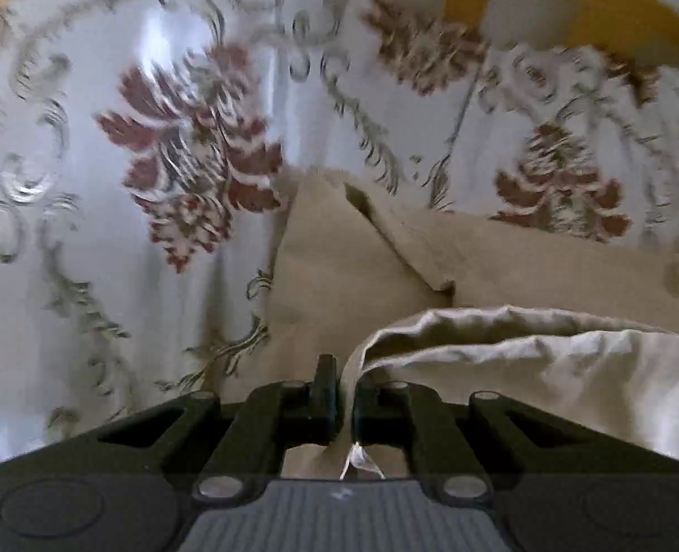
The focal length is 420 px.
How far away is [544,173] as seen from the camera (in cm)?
36.3

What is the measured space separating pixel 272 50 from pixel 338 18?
0.099 metres

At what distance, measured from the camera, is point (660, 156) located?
36.7 centimetres

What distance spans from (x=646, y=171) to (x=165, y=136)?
482 mm

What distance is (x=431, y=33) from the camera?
41.0 centimetres

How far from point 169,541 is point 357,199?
0.939ft

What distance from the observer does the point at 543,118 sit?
0.392 meters

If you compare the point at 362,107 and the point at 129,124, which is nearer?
the point at 129,124

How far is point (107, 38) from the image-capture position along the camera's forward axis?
24.6cm

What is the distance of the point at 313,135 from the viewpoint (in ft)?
1.122

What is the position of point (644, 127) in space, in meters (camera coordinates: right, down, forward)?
(0.370, -0.178, 0.381)

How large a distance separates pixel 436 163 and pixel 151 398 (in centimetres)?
29.8

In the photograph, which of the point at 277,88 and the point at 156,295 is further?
the point at 277,88

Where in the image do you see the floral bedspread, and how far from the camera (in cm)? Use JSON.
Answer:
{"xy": [126, 169], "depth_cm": 25.0}

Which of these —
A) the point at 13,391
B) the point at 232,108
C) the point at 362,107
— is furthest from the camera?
the point at 362,107

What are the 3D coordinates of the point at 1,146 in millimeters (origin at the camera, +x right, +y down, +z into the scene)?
(-236, -88, 208)

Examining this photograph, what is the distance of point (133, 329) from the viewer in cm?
24.0

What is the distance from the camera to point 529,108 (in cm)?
39.7

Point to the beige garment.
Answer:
(535,371)
